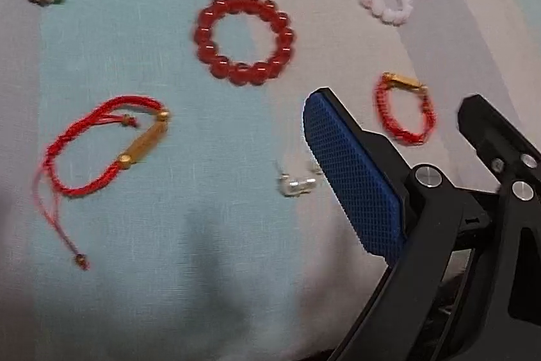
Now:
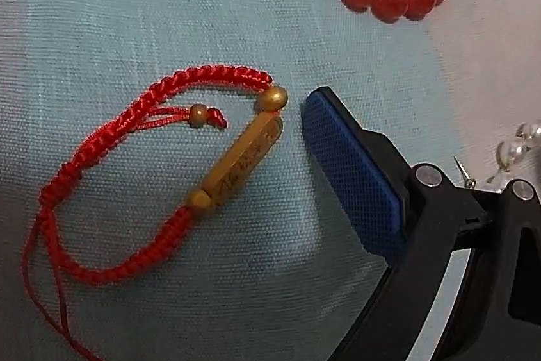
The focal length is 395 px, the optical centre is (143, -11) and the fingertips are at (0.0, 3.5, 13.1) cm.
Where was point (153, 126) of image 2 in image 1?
[103, 123]
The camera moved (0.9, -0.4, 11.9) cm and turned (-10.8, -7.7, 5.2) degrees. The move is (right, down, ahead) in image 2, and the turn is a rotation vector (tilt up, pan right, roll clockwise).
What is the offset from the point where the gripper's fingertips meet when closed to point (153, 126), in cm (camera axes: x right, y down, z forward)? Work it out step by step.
In image 1: (103, 123)
Lens distortion: small
With the camera's turn undone = (103, 123) rotated by (10.8, 7.7, -5.2) degrees = (165, 44)
Parallax in y = 44 - 126 = -82 px
Pixels from centre = 44 - (-11) = 55 px
Depth = (focal length * move down - pixels from centre * move ahead) / parallax = (395 * (-0.4) - 55 * 11.9) / (-82) = (-158 - 654.5) / (-82) = -812.5 / (-82) = 9.9 cm
Right of the camera ~ 0.3 cm
Down from the camera ~ 3.6 cm
Offset = (right, down, depth) - fingertips = (0.3, 3.6, 9.9) - (0.0, 3.5, 13.1) = (0.3, 0.1, -3.2) cm
Would closing now pinch that exact spot? maybe
